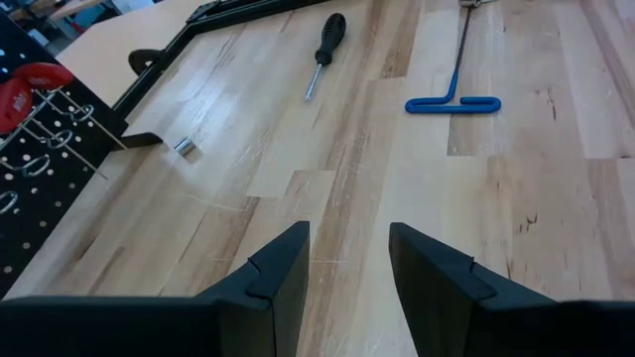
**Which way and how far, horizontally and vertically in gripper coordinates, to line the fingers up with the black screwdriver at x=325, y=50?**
5 millimeters to the left, 73 millimeters up

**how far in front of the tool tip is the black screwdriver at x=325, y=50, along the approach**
326 millimeters

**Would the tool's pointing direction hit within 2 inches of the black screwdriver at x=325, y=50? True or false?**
false

